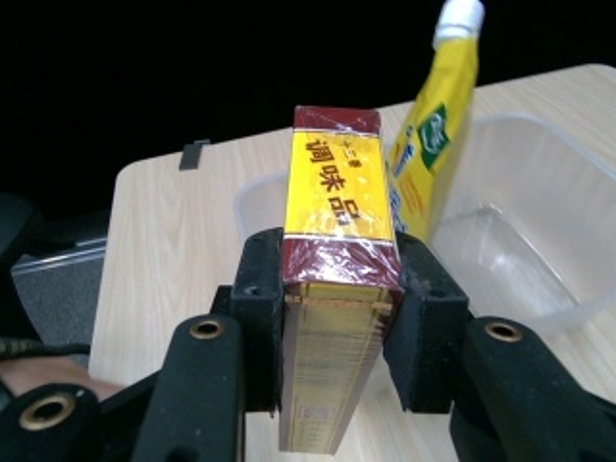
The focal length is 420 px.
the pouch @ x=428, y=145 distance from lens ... 8.0 inches.
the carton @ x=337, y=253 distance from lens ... 3.2 inches.
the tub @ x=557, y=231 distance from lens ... 12.8 inches.
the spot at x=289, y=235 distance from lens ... 3.3 inches.
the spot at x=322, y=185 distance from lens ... 3.7 inches.
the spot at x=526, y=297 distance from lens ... 12.6 inches.
